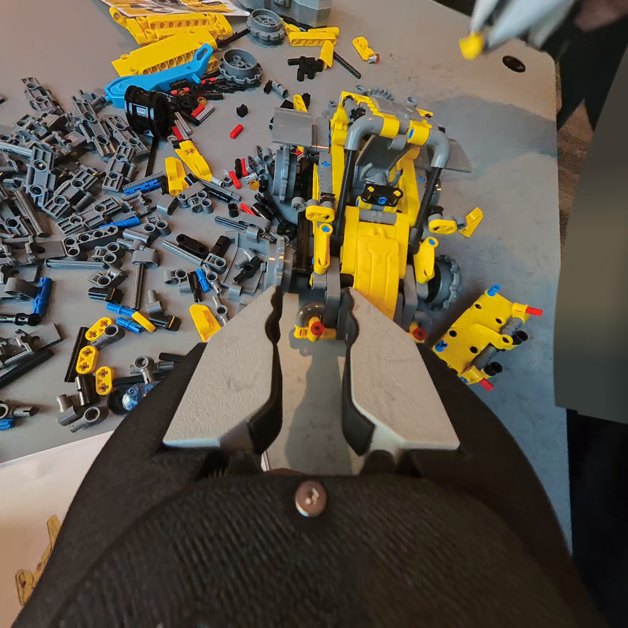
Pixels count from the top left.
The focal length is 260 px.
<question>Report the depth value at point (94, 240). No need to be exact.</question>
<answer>7 inches</answer>
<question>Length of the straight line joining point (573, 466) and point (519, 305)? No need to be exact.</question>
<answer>5 inches</answer>
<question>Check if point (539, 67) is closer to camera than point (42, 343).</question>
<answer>no</answer>
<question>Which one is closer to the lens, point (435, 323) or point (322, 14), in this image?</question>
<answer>point (435, 323)</answer>
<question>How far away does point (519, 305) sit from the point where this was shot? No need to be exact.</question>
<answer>7 inches</answer>
